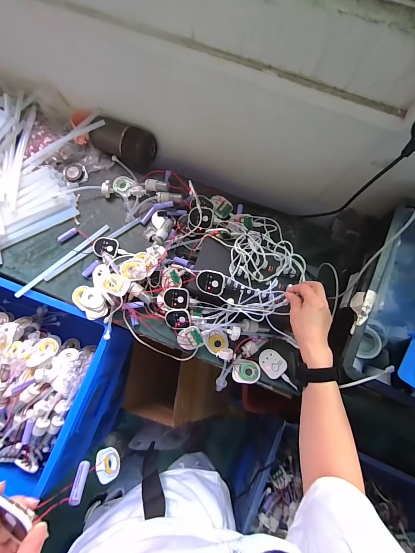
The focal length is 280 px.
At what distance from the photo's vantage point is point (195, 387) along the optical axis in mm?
821

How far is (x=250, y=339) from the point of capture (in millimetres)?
595

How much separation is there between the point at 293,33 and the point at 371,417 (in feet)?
4.154

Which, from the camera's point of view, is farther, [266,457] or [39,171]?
[266,457]

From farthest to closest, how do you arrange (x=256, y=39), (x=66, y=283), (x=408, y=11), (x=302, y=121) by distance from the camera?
(x=66, y=283)
(x=302, y=121)
(x=256, y=39)
(x=408, y=11)

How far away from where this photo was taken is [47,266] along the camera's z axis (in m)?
0.674

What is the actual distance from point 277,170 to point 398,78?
0.314 meters

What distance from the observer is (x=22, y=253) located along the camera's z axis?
67.6 cm

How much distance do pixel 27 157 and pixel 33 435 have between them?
643 millimetres

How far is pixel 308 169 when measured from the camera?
65.0 cm

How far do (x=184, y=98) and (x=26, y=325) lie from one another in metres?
0.709

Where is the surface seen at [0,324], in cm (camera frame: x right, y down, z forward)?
(-55.6, 12.9, 75.3)

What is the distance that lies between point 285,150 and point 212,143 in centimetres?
18.4

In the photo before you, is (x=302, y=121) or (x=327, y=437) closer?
(x=327, y=437)

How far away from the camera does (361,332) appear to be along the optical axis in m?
0.447

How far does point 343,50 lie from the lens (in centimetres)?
39.2

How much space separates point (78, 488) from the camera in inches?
14.60

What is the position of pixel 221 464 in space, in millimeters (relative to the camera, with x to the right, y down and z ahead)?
(58, 770, 1146)

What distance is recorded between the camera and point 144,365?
1.052 m

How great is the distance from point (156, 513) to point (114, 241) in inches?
20.54

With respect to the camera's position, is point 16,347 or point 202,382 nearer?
point 16,347

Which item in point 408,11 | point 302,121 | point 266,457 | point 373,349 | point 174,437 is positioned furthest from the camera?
point 174,437

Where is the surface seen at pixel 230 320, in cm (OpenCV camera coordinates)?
(4.7, 9.0, 57.6)
